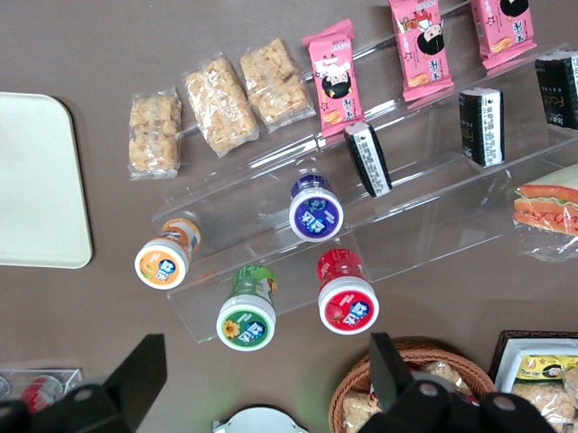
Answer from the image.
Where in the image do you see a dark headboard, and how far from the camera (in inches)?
No dark headboard in this image

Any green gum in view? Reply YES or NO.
YES

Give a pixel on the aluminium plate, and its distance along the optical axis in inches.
Not found

